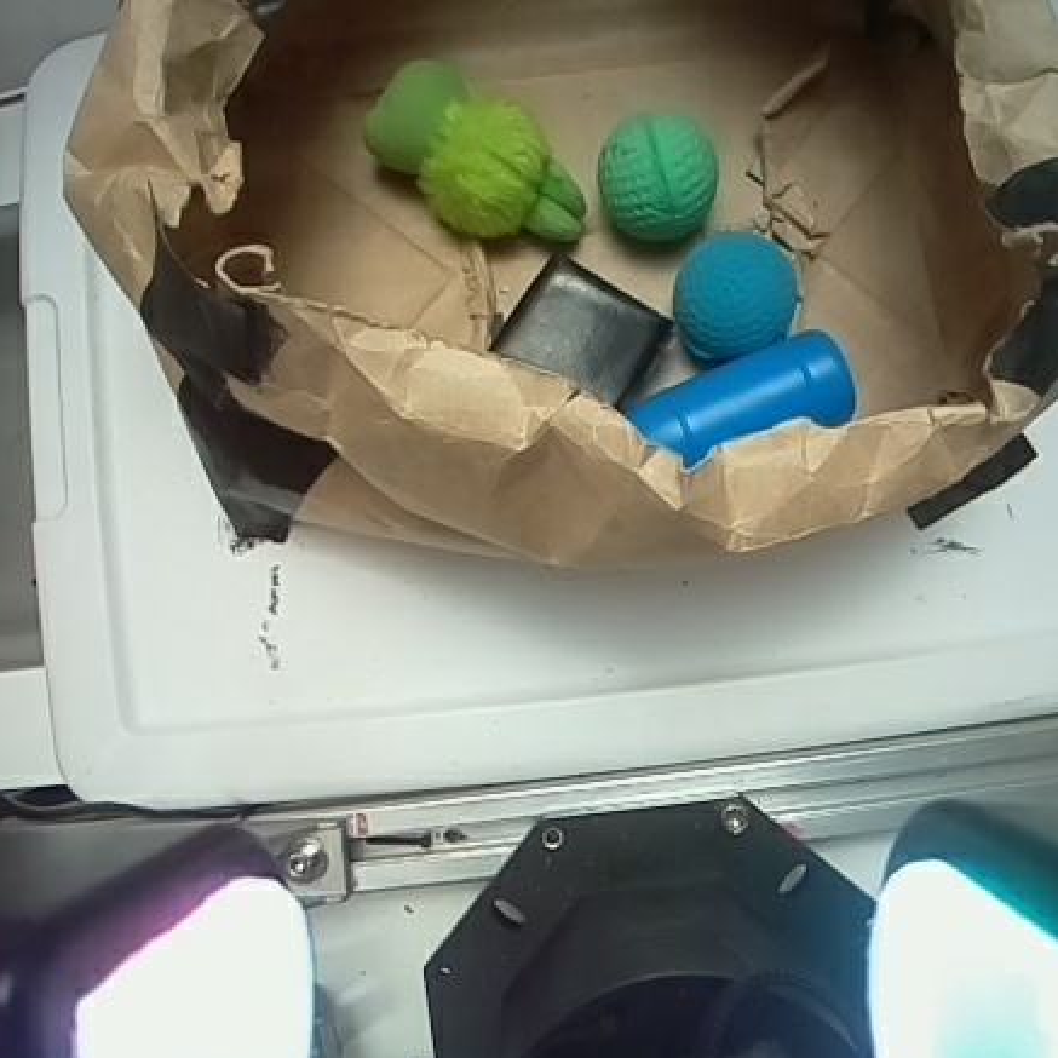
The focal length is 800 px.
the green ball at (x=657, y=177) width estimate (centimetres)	3.9
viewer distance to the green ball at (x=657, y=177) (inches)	10.0
